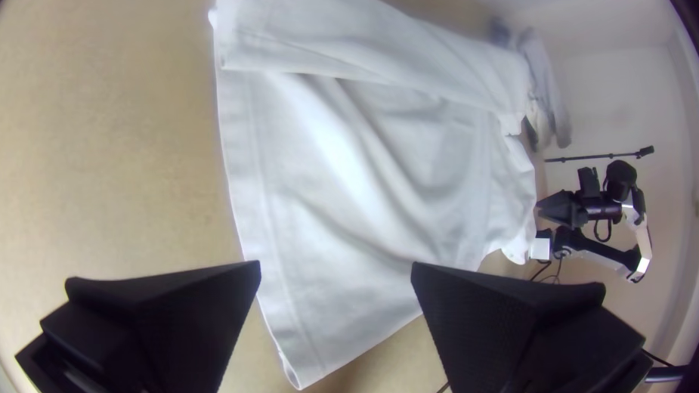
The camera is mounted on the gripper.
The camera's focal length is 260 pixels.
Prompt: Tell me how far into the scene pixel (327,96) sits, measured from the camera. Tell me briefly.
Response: Roughly 207 mm.

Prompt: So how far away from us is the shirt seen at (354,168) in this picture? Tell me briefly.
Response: 218 mm from the camera.

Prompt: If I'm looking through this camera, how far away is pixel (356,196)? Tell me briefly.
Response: Its depth is about 218 mm.

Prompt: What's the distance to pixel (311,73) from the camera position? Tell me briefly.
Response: It's roughly 199 mm from the lens.

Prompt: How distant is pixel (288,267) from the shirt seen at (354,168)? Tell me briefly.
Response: Approximately 97 mm.

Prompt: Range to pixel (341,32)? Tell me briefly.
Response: 220 mm.

